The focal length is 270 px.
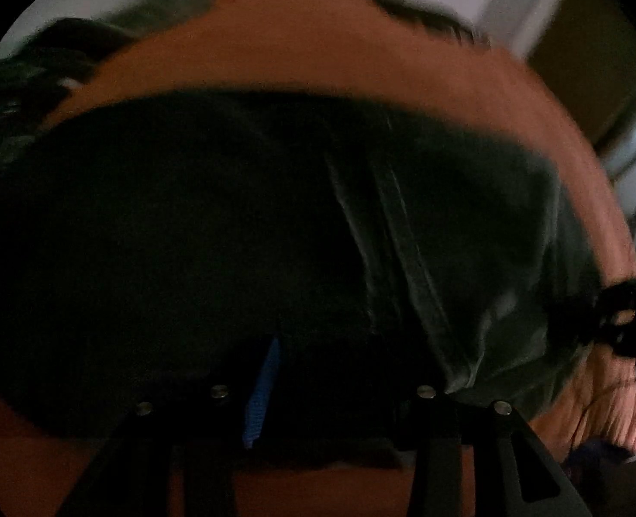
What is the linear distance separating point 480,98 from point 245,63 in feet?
1.193

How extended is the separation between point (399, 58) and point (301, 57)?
163 mm

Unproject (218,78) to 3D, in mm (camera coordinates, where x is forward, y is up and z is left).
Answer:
(248, 216, 119)

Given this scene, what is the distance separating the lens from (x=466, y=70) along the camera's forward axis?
36.2cm

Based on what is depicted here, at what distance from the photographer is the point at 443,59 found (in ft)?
1.176

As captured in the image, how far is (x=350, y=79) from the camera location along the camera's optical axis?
270 millimetres

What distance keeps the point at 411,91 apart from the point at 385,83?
0.037m

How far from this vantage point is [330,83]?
26.0 centimetres

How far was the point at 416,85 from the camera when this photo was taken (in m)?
0.290

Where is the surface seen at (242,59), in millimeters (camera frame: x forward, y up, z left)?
(269, 265, 100)

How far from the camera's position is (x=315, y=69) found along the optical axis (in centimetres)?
27.0

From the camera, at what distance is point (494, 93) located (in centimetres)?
34.6

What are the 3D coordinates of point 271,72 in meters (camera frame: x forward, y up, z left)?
(0.260, 0.225, 0.056)

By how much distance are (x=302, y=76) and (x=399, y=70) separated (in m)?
0.151

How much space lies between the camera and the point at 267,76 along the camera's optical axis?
255 mm

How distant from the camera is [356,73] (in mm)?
278

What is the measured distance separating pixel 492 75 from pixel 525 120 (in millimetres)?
161

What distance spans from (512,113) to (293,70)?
38.3 cm
